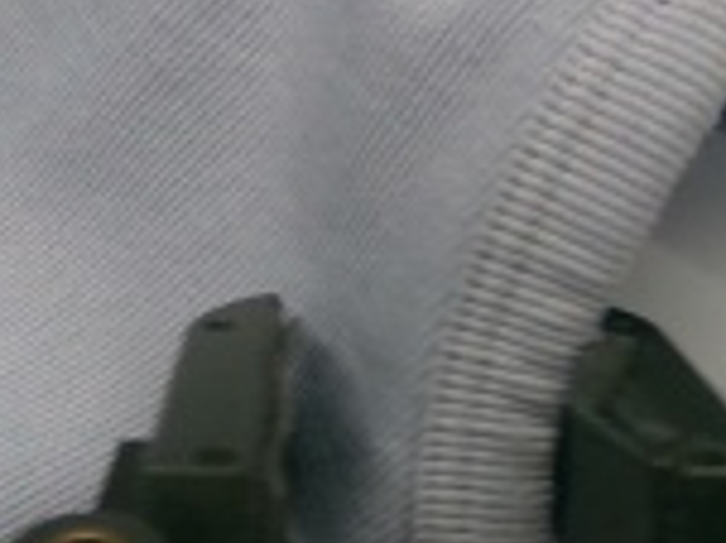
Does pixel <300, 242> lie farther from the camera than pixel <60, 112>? nope
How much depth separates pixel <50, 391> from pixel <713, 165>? roughly 4.2 cm
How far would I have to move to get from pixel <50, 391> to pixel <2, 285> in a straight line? roughly 2.2 cm
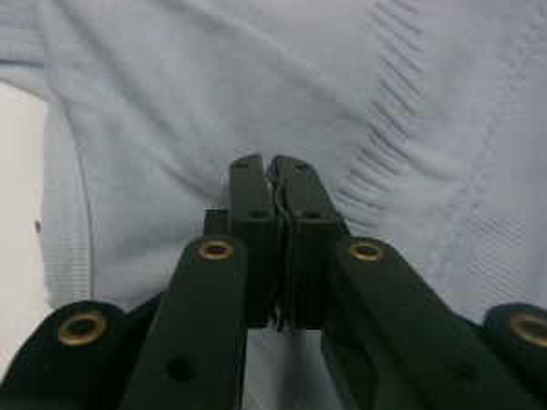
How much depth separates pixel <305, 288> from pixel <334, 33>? roughly 6.5 cm
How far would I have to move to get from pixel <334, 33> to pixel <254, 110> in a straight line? roughly 4.6 cm
